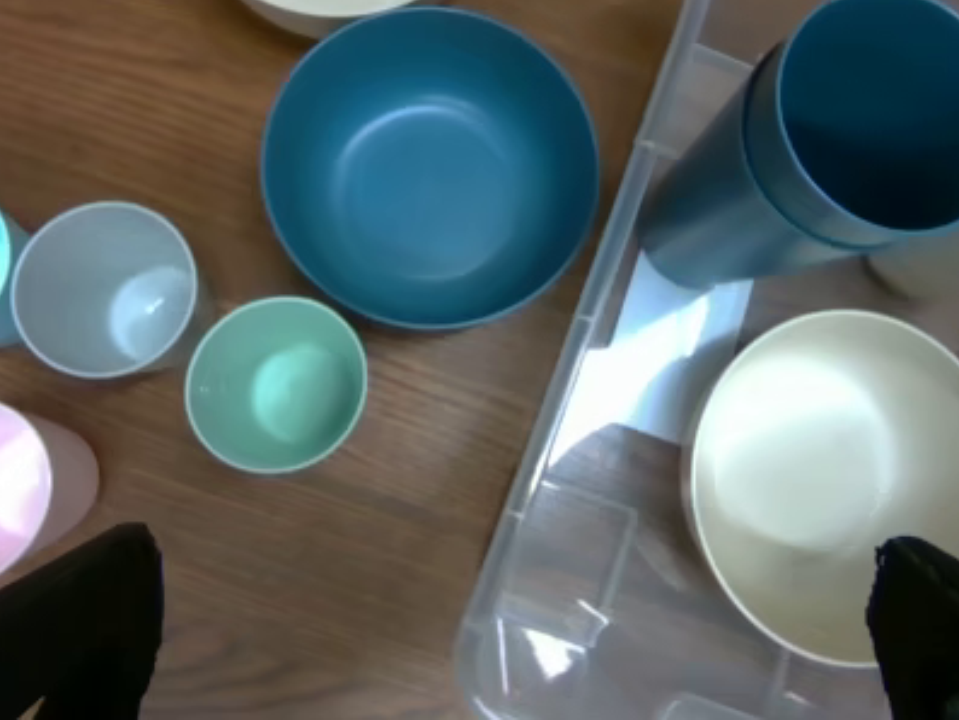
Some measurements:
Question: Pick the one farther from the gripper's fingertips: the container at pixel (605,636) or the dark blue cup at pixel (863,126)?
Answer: container

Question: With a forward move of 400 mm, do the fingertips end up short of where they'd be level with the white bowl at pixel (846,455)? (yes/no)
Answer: no

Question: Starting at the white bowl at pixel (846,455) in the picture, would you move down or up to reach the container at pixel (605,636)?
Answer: down

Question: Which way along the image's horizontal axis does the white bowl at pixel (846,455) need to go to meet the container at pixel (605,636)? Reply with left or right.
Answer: left

